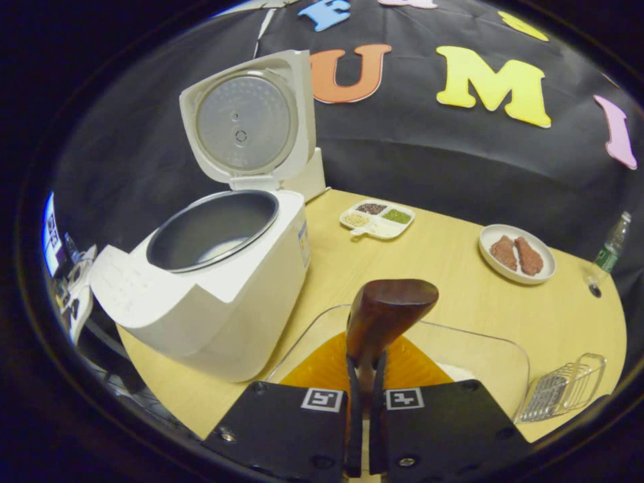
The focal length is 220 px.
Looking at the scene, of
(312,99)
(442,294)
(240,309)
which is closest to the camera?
(240,309)

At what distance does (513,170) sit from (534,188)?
3.73 inches

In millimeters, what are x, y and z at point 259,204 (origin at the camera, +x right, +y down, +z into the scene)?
(-95, -63, 313)

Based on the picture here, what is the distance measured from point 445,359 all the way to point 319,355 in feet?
0.703

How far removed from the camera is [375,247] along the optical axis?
43.9 cm

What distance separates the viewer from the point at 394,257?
406mm

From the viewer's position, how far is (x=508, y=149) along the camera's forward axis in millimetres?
381

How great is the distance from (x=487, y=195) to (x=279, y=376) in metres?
0.701

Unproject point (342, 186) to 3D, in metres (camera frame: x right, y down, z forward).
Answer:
(0.069, -0.225, 0.761)

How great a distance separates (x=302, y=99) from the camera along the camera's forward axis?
0.200 m

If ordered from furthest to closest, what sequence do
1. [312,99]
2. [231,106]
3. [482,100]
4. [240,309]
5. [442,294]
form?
[482,100], [442,294], [231,106], [312,99], [240,309]

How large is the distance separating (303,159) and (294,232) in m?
0.110

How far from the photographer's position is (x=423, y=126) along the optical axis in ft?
1.656

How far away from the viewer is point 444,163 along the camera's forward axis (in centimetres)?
52.5

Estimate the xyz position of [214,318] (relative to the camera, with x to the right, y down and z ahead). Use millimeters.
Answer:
(-80, 61, 132)

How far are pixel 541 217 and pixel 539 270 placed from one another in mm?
281

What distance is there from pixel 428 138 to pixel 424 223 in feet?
0.994

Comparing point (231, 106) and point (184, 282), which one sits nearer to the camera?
point (184, 282)

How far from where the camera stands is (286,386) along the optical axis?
6.9 cm

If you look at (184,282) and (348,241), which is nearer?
(184,282)

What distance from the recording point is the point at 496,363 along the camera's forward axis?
17.2 centimetres

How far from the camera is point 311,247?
46.0 centimetres

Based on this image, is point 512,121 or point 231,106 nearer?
point 231,106
